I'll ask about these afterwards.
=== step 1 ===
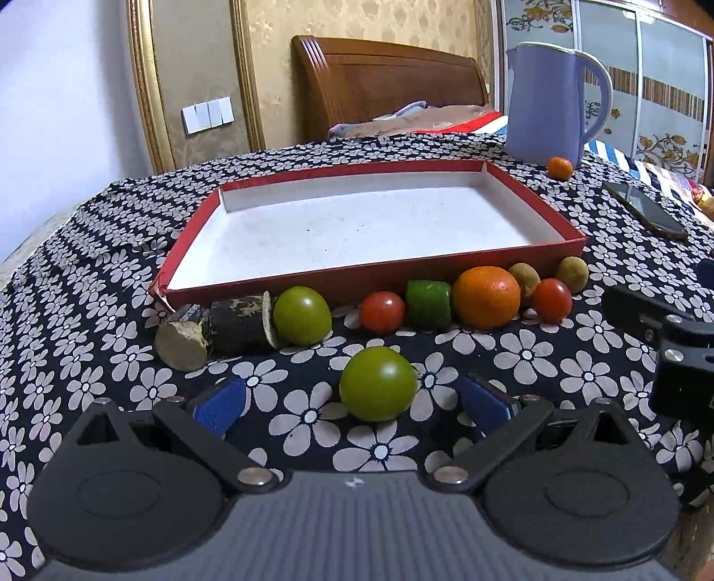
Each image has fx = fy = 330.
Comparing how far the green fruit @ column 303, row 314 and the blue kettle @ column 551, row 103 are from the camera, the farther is the blue kettle.
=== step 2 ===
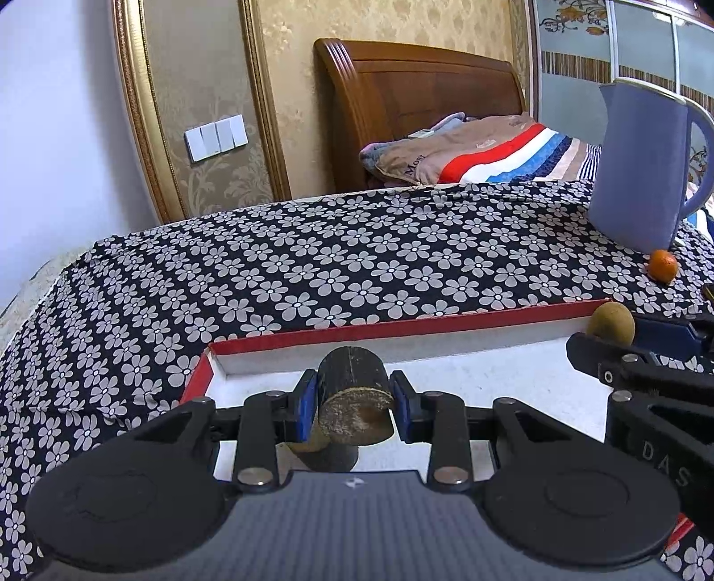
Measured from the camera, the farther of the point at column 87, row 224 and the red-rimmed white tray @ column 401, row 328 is the point at column 87, row 224.
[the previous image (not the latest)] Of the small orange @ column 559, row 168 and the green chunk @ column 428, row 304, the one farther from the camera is the small orange.
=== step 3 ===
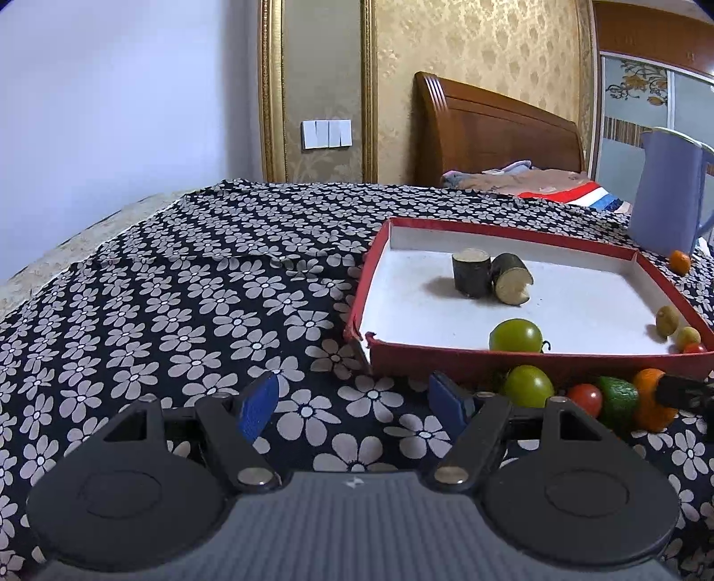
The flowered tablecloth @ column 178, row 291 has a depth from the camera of 0.30m.
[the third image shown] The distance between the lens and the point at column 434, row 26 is 1.03m.
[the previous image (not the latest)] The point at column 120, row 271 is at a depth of 0.42m.
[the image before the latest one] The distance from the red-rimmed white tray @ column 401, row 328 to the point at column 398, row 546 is 0.18m.
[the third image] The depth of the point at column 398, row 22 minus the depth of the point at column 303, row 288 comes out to 0.66m.
